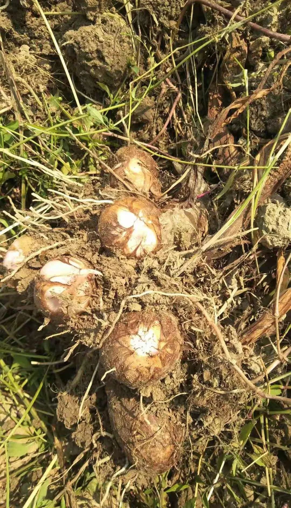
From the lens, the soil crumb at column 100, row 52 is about 26.6 cm away.
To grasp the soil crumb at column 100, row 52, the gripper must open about 5.4 cm.
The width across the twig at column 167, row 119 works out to 0.3 cm.
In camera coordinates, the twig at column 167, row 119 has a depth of 28.6 cm.
